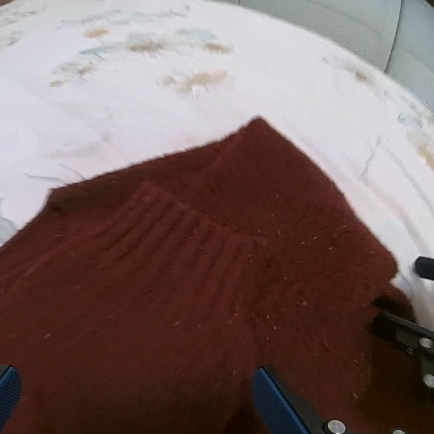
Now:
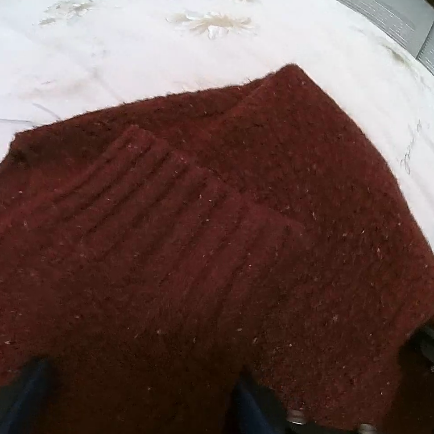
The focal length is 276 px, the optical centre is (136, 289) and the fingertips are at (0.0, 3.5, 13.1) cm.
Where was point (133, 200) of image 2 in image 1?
[150, 236]
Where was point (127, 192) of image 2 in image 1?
[145, 230]
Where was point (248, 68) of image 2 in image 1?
[225, 121]
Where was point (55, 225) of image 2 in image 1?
[93, 254]
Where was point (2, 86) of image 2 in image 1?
[29, 146]
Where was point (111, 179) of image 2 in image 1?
[133, 222]
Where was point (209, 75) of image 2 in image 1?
[195, 132]
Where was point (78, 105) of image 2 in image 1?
[95, 164]
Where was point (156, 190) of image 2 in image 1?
[165, 228]
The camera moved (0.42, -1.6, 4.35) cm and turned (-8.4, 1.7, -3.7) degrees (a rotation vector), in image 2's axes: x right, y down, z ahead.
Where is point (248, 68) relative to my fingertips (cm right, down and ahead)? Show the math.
In image 1: (225, 121)
Lens distortion: too large to triangulate
Estimated depth ≈ 12.3 cm
Right of the camera ≈ 7.2 cm
Down from the camera ≈ -14.2 cm
From the fingertips = (right, down, depth) − fingertips = (7.2, -14.2, 12.3) − (0.0, 3.5, 13.1) = (7.2, -17.7, -0.8) cm
Between the fingers? no
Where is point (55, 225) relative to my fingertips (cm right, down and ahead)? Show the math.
In image 1: (93, 254)
Lens distortion: too large to triangulate
Estimated depth ≈ 11.3 cm
Right of the camera ≈ -3.5 cm
Down from the camera ≈ -2.7 cm
From the fingertips = (right, down, depth) − fingertips = (-3.5, -2.7, 11.3) − (0.0, 3.5, 13.1) = (-3.5, -6.2, -1.8) cm
Between the fingers? no
